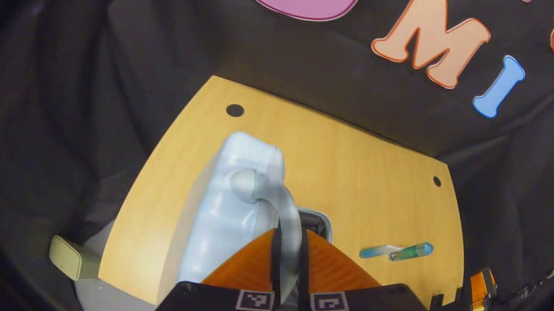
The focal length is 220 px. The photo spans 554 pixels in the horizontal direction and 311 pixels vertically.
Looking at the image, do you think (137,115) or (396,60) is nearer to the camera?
(396,60)

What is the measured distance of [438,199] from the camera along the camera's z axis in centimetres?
66.2

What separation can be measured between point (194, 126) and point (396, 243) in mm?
689

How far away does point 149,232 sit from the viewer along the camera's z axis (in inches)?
14.49

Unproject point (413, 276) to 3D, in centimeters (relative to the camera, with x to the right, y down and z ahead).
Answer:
(39.1, 41.8, 45.2)

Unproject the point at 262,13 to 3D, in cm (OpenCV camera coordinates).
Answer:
(-4.7, -40.1, 43.1)

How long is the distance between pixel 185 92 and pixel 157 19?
35.2 centimetres

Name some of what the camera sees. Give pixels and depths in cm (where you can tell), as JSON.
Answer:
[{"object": "wooden table", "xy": [362, 170], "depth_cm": 64.0}, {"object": "suitcase", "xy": [220, 217]}]

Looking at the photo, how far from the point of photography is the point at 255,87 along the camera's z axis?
0.696 metres

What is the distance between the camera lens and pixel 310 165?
597mm

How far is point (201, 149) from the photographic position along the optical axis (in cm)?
52.8

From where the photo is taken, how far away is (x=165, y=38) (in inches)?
21.04

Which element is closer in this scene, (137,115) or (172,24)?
(172,24)

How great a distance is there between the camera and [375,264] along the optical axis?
462 mm

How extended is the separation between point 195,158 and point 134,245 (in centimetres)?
27.9

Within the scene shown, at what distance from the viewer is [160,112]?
82.4 cm

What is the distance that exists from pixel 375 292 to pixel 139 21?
80.2 cm

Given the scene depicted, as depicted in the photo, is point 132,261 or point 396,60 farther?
point 396,60
